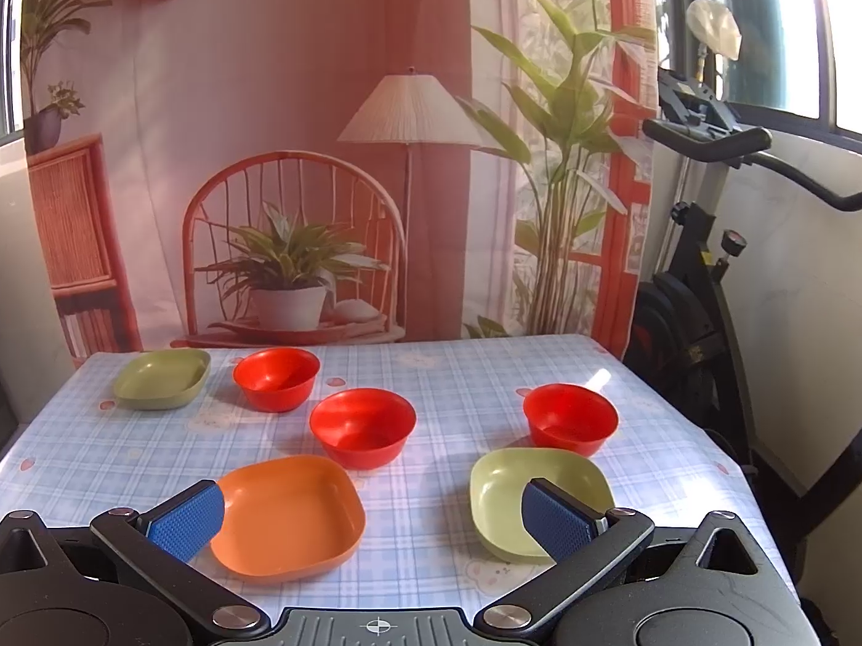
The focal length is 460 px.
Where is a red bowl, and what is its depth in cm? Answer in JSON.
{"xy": [364, 429], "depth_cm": 56.9}
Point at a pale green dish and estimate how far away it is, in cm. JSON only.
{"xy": [163, 379], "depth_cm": 69.5}
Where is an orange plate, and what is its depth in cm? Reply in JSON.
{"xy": [293, 520], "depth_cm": 44.6}
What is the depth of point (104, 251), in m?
0.780
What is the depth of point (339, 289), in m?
0.864
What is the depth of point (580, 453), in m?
0.479
